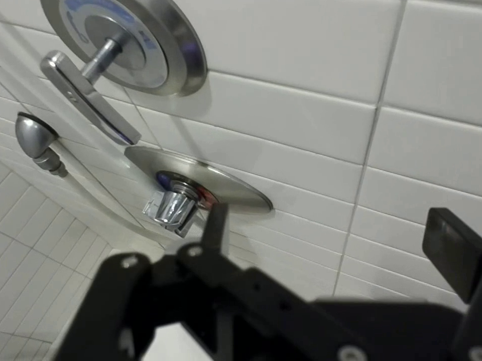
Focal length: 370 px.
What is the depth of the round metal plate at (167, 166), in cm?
46.3
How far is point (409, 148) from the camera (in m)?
0.266
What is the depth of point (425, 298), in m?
0.494
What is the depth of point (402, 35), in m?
0.200
